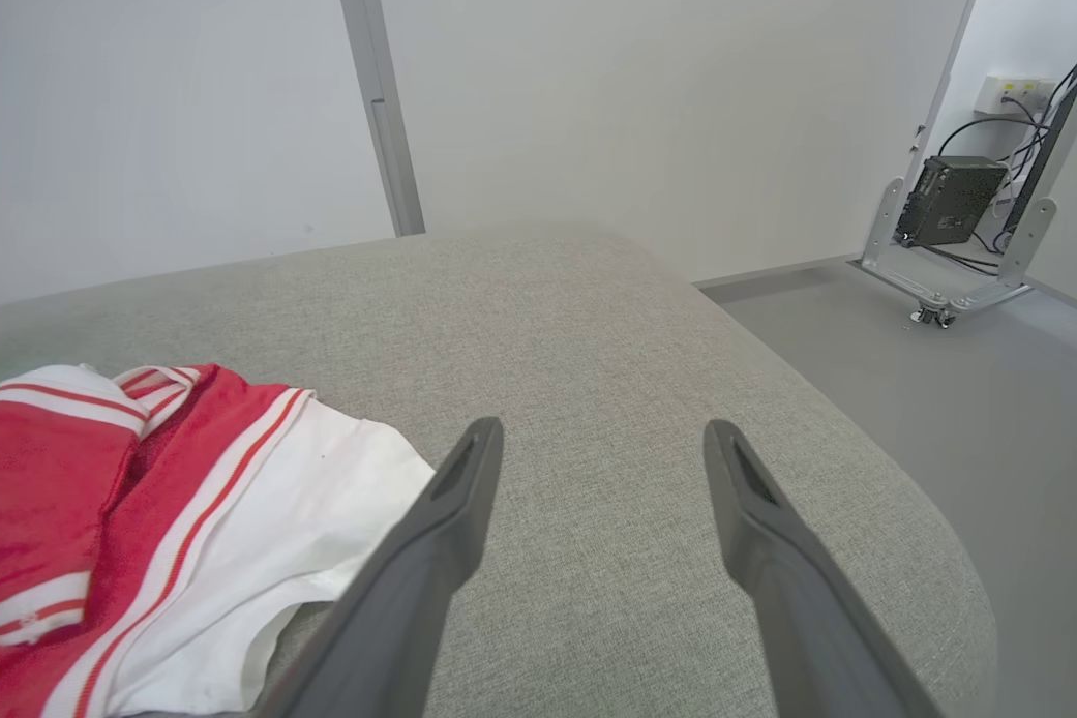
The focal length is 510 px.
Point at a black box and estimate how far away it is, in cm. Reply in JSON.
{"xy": [944, 195], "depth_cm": 114.7}
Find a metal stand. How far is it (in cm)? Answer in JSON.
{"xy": [955, 295], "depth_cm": 106.0}
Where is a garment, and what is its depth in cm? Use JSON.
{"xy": [90, 511], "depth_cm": 18.3}
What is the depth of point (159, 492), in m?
0.204
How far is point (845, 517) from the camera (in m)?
0.244
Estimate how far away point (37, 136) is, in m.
0.466
